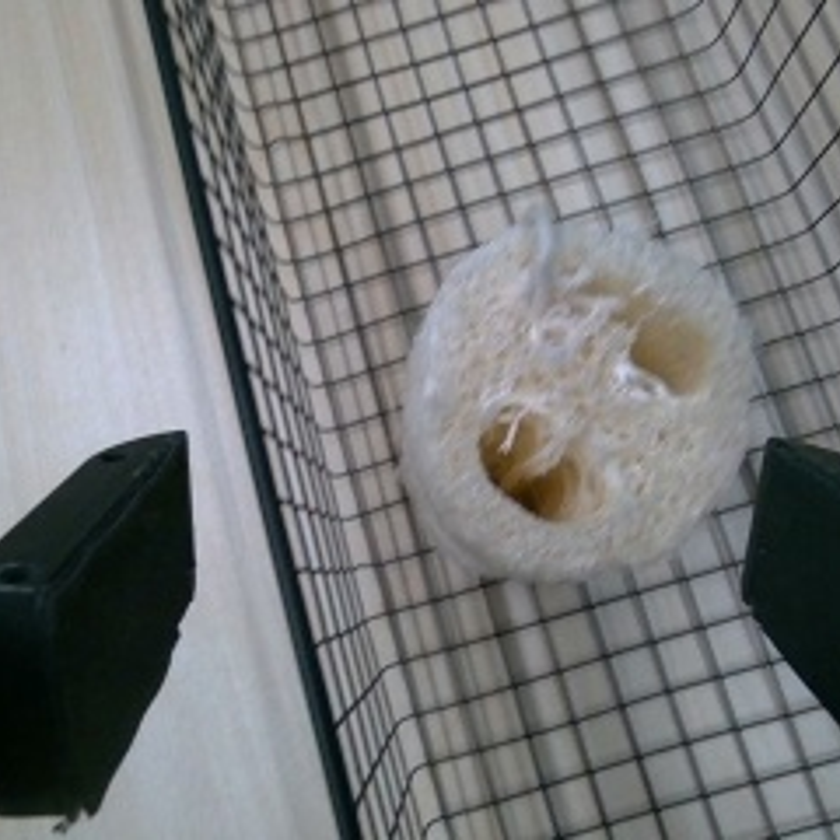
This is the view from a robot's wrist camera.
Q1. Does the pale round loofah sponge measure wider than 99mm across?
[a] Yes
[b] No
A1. b

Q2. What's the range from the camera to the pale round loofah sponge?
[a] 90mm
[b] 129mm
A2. b

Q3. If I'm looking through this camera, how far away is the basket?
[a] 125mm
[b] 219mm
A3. b

